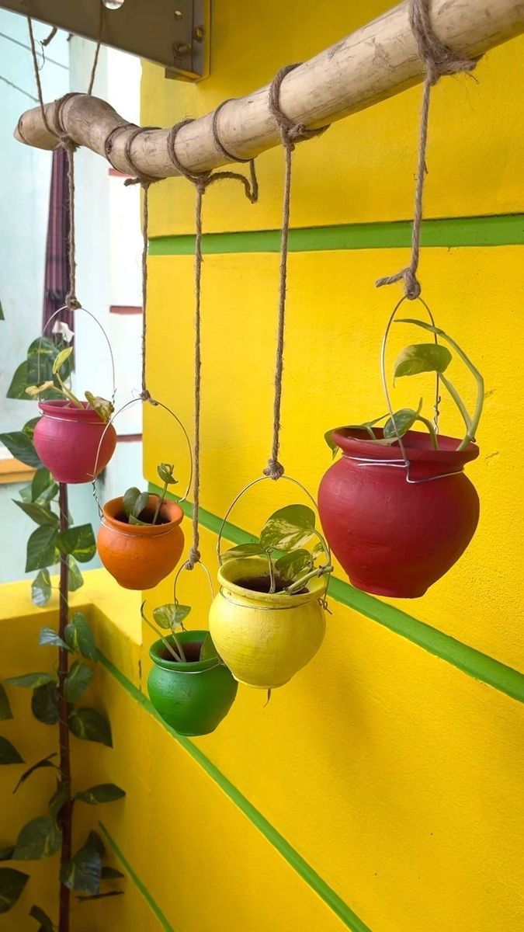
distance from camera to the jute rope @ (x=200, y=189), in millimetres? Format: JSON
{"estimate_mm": 1049}
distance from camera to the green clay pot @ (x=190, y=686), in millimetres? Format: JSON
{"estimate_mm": 1013}
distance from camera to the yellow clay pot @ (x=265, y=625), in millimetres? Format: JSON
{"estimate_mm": 860}
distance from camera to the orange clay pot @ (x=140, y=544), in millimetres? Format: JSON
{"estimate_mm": 1068}
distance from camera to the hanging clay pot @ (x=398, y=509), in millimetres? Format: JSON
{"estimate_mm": 736}
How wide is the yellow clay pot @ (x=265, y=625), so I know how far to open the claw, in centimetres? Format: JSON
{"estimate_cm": 11.1}
